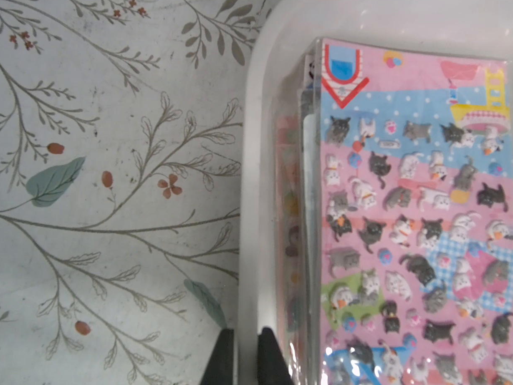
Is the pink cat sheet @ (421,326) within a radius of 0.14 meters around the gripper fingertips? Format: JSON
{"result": true}
